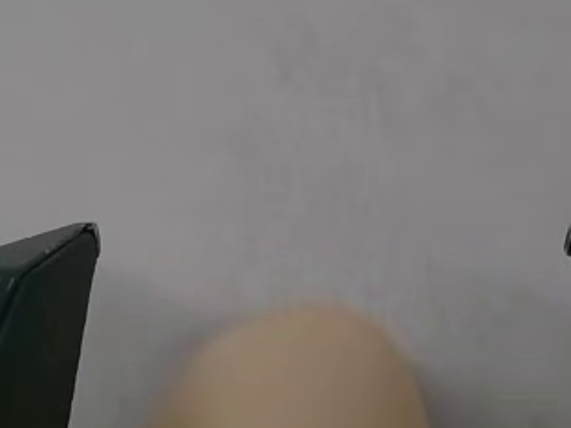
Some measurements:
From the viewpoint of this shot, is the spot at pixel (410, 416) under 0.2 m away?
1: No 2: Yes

2

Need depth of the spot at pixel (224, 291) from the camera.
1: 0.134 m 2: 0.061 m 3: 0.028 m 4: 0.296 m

1

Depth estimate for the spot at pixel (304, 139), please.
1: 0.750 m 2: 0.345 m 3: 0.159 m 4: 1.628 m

3

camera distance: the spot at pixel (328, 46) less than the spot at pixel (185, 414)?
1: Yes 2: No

2

